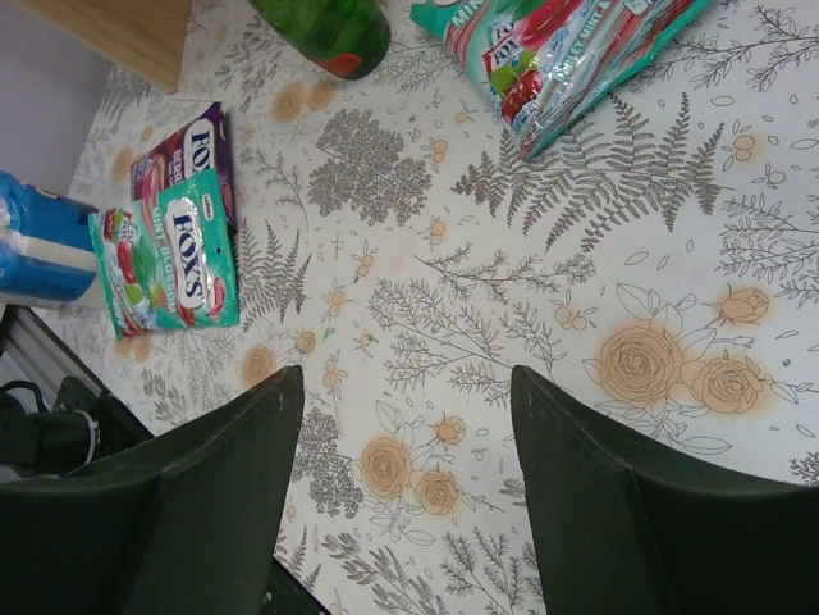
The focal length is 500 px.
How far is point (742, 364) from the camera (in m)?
0.238
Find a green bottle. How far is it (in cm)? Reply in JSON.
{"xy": [342, 35], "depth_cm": 36.0}
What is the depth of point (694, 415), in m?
0.245
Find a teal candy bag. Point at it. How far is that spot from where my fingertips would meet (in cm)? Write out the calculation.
Where the fingertips would meet: pixel (405, 378), depth ≈ 14.9 cm
Teal candy bag: pixel (160, 246), depth ≈ 45.6 cm
Forward = object depth − fingertip depth = 45.6 − 14.9 = 30.7 cm
Right of the fingertips ≈ -22.6 cm
Down from the fingertips ≈ -8.0 cm
Total distance = √(forward² + right² + down²) = √(30.7² + (-22.6)² + (-8.0)²) = 39.0 cm
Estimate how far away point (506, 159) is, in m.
0.323
